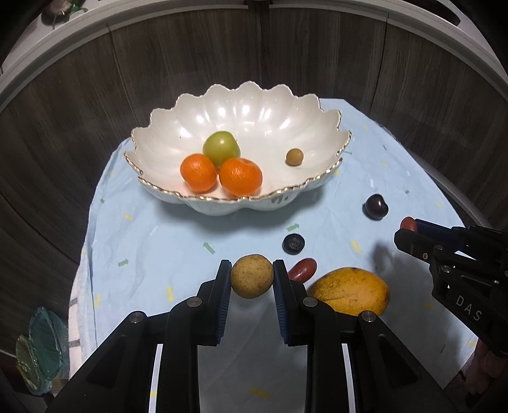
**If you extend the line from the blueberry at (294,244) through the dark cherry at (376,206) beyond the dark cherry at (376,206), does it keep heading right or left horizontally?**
right

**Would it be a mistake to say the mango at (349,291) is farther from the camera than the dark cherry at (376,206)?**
yes

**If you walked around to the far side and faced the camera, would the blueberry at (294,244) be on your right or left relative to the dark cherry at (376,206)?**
right

